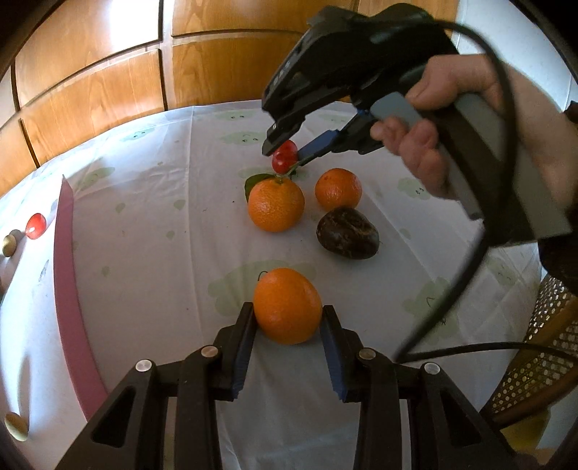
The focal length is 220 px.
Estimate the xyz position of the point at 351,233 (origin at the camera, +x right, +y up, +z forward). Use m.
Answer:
(0.042, 0.012, 0.142)

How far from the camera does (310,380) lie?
0.106 meters

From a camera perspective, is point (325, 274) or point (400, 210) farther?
point (400, 210)

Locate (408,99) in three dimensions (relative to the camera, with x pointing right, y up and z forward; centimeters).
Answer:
(6.2, 7.7, 8.1)

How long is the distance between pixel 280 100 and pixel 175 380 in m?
0.172

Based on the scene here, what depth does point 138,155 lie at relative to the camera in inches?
8.74

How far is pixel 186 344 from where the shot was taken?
10.9 cm

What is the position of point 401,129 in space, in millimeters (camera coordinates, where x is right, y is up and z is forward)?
(60, 64, 92)

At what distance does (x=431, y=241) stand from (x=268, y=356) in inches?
7.26

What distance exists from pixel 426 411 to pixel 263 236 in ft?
0.481

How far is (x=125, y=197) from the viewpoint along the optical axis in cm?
17.4

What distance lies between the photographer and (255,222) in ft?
0.518

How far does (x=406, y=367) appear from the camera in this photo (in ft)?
0.231

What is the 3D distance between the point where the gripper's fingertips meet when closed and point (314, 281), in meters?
0.028

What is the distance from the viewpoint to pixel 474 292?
153mm

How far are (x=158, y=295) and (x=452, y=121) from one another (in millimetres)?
188

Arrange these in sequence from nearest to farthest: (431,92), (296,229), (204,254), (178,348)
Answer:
1. (431,92)
2. (178,348)
3. (204,254)
4. (296,229)

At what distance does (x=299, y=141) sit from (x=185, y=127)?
179mm

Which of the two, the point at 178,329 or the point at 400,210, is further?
the point at 400,210

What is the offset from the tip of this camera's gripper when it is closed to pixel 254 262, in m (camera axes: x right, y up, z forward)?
(-0.022, 0.028, 0.019)

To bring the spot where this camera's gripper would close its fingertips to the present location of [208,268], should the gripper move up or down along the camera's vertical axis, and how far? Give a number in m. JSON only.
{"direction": "up", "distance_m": 0.024}

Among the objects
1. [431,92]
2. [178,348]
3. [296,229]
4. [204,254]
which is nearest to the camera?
[431,92]

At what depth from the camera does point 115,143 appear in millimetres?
247

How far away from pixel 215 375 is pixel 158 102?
49.0cm

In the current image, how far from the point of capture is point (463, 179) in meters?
0.068

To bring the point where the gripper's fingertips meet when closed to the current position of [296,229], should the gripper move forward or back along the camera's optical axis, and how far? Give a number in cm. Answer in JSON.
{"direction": "forward", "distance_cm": 4.2}
